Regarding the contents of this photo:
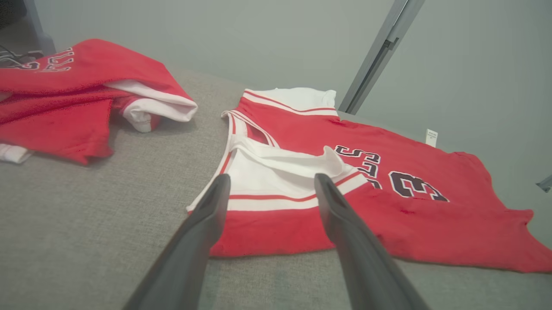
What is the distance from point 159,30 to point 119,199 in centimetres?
60.7

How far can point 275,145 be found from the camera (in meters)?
0.244

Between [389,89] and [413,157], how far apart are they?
43.9 cm

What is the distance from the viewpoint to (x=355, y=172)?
215 mm

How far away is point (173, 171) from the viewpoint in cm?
19.3

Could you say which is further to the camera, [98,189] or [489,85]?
[489,85]

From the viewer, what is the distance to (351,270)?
0.065 metres

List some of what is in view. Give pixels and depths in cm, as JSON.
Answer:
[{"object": "garment", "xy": [414, 215], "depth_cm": 22.1}]

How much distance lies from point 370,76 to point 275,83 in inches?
11.60

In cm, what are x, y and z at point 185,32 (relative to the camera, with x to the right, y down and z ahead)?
(-24.8, -32.6, 59.8)

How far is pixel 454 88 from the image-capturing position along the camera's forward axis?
0.657m

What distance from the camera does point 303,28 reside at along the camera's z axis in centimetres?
57.9

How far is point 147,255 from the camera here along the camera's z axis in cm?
14.1

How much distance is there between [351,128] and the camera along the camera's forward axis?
344 mm

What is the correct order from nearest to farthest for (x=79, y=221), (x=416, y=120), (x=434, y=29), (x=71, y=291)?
(x=71, y=291)
(x=79, y=221)
(x=434, y=29)
(x=416, y=120)

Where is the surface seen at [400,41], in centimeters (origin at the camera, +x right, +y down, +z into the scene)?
(35.9, -30.3, 59.0)

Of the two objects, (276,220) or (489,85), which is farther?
(489,85)

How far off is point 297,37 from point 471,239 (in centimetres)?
57.3
